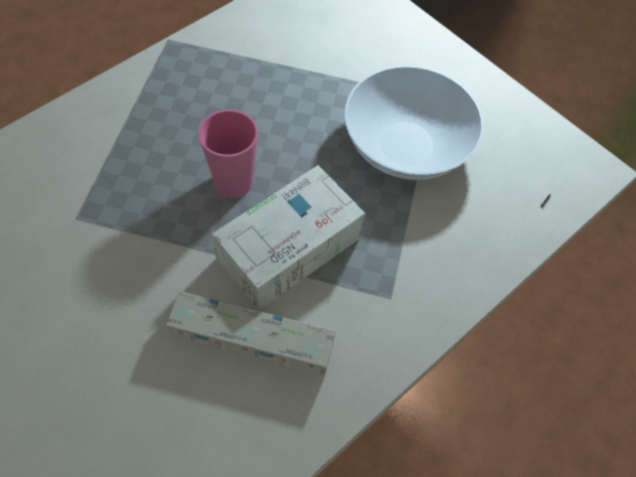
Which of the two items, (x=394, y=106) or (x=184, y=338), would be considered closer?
(x=184, y=338)

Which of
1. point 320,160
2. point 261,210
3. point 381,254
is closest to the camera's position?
point 261,210

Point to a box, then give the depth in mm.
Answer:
[287, 236], 786 mm

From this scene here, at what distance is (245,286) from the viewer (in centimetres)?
79.1

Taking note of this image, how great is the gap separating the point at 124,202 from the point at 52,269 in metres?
0.130

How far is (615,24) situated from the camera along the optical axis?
7.931 ft

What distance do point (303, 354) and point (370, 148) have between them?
0.334 meters

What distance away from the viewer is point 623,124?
218.1 cm

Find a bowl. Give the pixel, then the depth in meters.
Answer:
[413, 121], 0.962 meters

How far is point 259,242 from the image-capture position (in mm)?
779

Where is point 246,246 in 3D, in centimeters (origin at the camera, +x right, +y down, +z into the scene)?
(-8.6, 1.0, 77.6)

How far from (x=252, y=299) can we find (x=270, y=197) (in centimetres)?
13.1

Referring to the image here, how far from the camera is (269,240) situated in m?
0.782

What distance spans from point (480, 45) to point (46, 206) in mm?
1867

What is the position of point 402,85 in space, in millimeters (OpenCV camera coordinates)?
(126, -226, 955)

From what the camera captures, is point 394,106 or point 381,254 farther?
point 394,106

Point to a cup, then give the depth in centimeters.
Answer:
(227, 140), 86.0 centimeters

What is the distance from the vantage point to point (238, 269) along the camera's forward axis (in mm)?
771

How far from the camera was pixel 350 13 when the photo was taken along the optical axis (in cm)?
107.5

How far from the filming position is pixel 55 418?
2.394 ft
